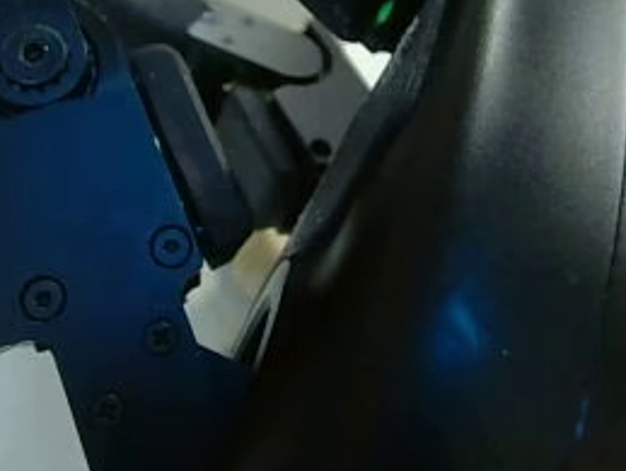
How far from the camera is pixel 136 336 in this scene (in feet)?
0.240

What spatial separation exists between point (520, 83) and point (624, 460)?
0.031m

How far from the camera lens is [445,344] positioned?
55mm

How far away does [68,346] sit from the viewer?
0.072 m

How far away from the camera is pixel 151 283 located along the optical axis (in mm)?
73

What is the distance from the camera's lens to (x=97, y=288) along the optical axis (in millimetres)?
72

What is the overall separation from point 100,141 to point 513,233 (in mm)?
40

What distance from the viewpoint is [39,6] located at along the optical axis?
0.228ft

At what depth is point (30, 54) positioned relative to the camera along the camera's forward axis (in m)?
0.070

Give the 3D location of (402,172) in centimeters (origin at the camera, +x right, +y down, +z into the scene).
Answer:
(0.8, -0.5, 6.2)

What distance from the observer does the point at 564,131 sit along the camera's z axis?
0.065m

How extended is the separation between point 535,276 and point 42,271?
46 millimetres

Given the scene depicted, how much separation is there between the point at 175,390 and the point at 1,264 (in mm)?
21

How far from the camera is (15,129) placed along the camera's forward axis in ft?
0.230

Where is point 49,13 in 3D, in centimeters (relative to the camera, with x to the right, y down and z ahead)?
(-2.7, -2.2, 7.0)

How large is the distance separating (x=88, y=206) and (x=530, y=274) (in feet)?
0.137

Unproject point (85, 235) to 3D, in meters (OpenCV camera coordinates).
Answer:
(-0.023, 0.000, 0.072)
